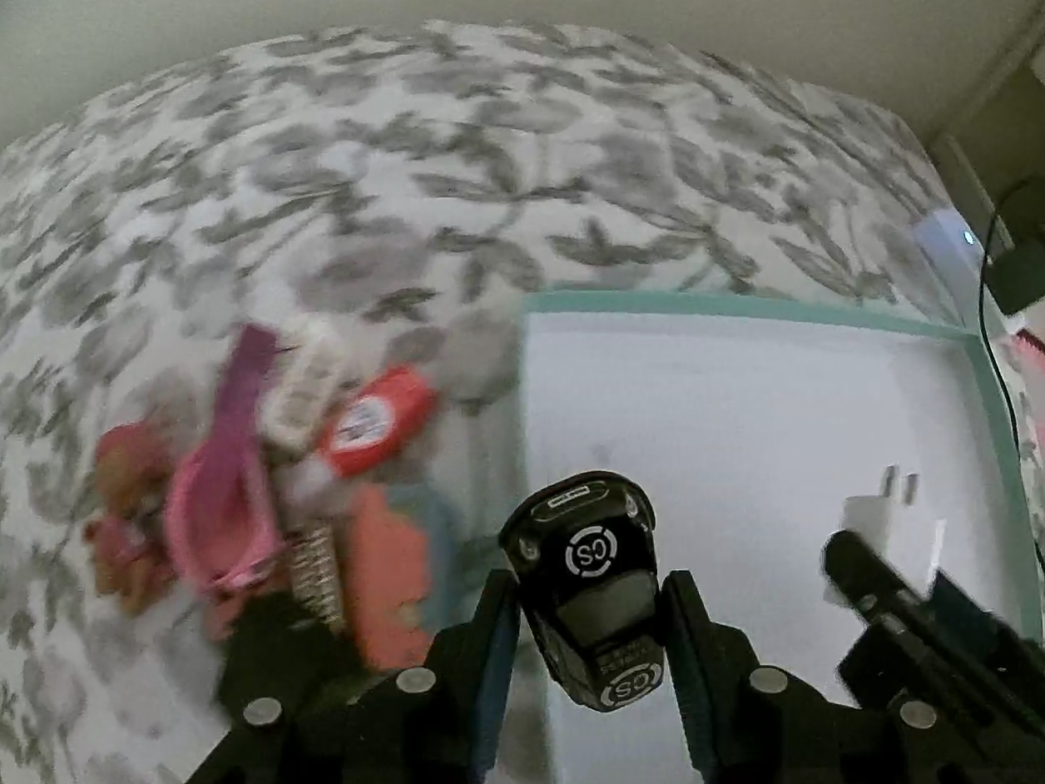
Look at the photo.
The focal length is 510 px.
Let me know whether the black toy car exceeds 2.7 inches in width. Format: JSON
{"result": false}
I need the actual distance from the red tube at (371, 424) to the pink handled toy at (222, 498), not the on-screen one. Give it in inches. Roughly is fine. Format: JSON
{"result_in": 3}
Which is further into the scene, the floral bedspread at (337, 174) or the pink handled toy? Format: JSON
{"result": "floral bedspread"}
